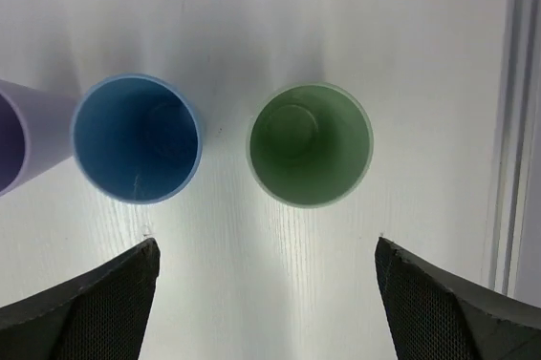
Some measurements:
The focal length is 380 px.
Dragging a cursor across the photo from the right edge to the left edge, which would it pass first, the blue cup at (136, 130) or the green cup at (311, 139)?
the green cup
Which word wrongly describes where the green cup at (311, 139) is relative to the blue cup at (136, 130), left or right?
left
